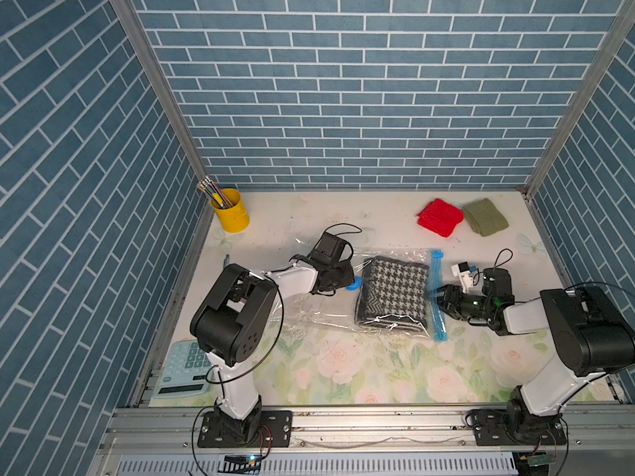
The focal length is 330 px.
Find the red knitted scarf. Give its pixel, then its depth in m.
(440, 217), 1.101 m
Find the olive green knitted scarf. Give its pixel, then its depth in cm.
(483, 215), 110.1 cm
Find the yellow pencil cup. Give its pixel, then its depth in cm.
(235, 219), 105.5 cm
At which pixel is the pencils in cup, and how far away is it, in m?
(208, 185), 1.021 m
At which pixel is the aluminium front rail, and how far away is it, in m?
(625, 449), 0.754 m
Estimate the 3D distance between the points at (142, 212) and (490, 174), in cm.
111.0
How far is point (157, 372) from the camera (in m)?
0.852
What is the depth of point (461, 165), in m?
1.182
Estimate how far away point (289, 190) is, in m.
1.261
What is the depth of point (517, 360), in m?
0.857
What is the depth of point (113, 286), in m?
0.767
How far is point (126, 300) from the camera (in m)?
0.810
